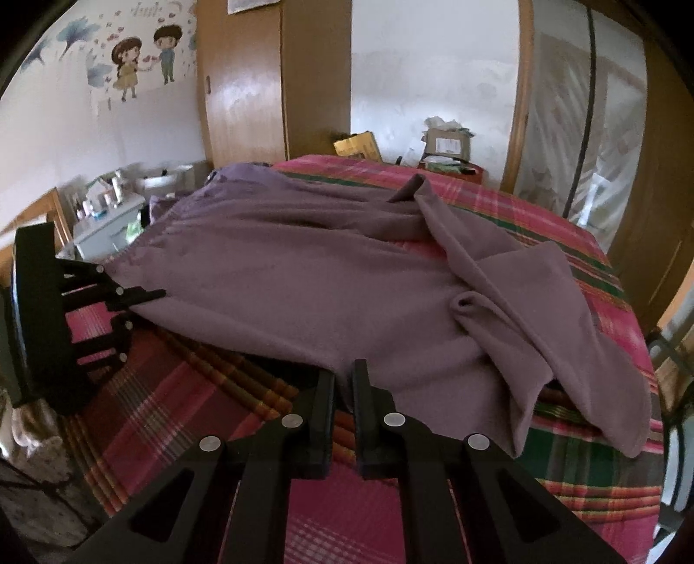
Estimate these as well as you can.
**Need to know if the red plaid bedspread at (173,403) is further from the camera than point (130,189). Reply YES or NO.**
NO

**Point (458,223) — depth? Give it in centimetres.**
About 27.3 centimetres

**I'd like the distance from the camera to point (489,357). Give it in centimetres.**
About 16.6 centimetres

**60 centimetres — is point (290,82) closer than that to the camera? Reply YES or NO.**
NO

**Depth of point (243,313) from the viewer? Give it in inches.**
About 7.8 inches

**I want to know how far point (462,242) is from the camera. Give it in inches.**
About 9.8 inches

